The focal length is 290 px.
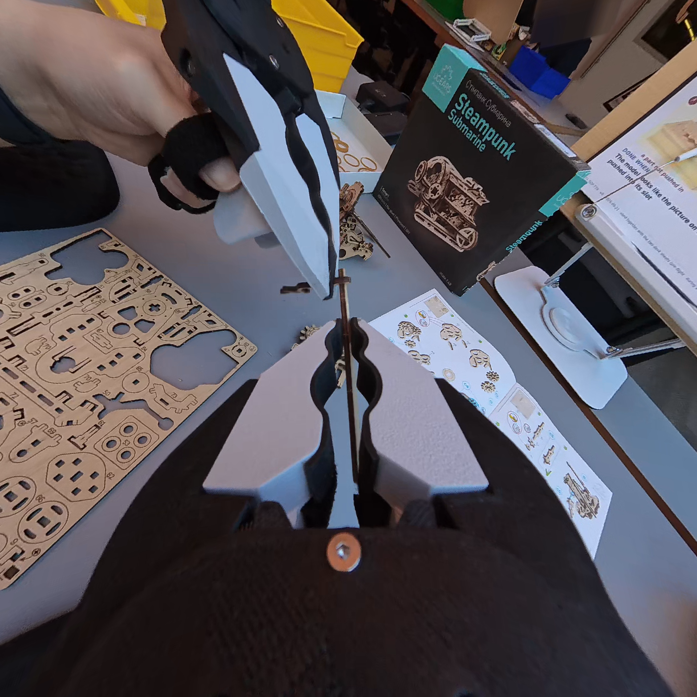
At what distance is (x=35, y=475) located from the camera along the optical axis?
0.525ft

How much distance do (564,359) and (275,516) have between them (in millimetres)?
471

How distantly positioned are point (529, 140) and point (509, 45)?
6.657 feet

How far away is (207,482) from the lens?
0.065 meters

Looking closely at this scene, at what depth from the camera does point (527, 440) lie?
0.312 metres

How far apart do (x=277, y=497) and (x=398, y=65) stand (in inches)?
108.26

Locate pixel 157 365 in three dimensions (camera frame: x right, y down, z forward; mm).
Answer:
(-139, 12, 212)

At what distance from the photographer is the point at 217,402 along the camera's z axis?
0.215 m

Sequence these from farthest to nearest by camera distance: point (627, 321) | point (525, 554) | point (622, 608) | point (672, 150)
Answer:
point (627, 321) → point (672, 150) → point (622, 608) → point (525, 554)

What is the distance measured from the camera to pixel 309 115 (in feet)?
0.528

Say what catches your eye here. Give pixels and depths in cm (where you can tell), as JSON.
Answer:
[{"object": "open instruction booklet", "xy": [490, 399], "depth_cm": 31.7}, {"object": "small part-built wooden assembly", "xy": [352, 230], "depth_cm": 31.8}, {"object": "dark model box", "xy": [471, 181], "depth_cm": 31.7}, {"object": "laser-cut plywood sheet", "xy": [94, 377], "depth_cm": 19.2}, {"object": "small wooden cross-piece", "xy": [342, 280], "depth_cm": 14.2}, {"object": "thin wooden rod", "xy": [349, 377]}]

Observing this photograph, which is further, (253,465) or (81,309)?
(81,309)

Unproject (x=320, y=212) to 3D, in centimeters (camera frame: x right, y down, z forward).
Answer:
(-1.4, -6.8, 14.6)

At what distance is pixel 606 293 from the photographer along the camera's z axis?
3.586ft

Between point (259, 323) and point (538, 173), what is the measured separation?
292 mm

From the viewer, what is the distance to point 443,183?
342 mm

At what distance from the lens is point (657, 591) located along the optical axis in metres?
0.285

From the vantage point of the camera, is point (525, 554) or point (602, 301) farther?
point (602, 301)
